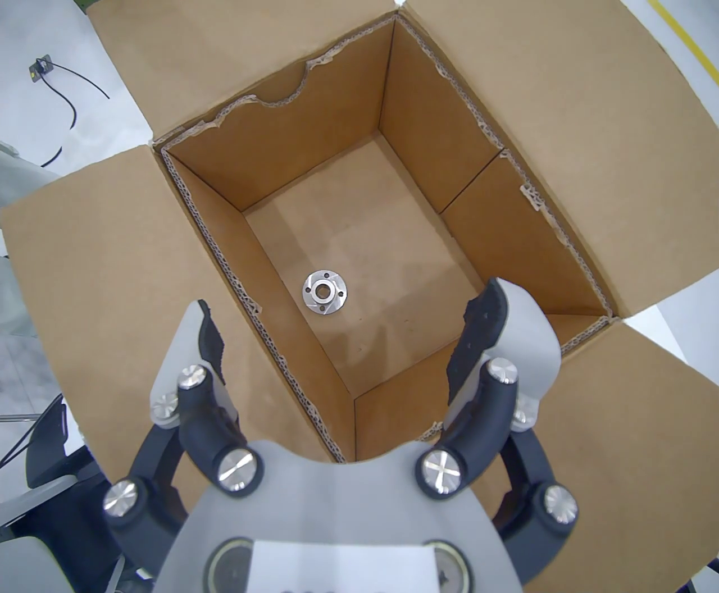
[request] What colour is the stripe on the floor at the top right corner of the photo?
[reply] The stripe is yellow.
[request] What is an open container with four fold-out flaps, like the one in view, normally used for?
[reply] It is normally used for storing or shipping goods.
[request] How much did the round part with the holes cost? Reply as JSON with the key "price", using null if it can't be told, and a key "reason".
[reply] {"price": null, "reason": "The photo does not show what the part cost."}
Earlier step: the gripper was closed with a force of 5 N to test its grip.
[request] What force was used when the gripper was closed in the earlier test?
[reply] 5 N
[request] What is the depth separation between the point at (610,183) and the single round metal flange seen at (324,293), the farther of the two? Tell me briefly.
[reply] 18 cm farther.
